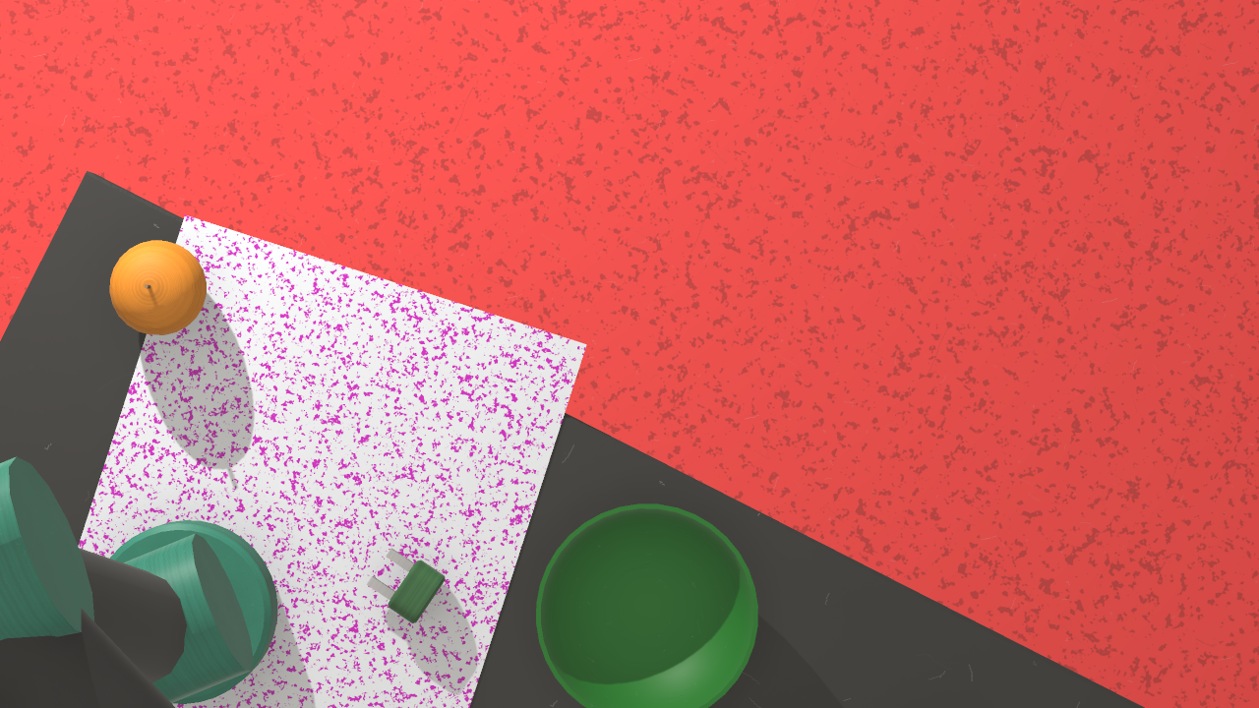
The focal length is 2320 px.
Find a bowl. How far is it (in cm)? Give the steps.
Pixel: (646, 611)
Endpoints: (536, 605), (757, 605)
Apparent size = 757 - 536 = 221 px
True size ≈ 14.1 cm
Depth = focal length · true size / apparent size = 2320 · 14.1 / 221 = 148.0 cm
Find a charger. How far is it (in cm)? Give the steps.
Pixel: (410, 587)
Endpoints: (388, 607), (420, 561)
Apparent size = √((420 - 388)² + (607 - 561)²) = 56 px
True size ≈ 3.6 cm
Depth = focal length · true size / apparent size = 2320 · 3.6 / 56 = 149.1 cm
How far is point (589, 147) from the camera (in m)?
2.21
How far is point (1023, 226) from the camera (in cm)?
221.2
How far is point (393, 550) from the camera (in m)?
1.51
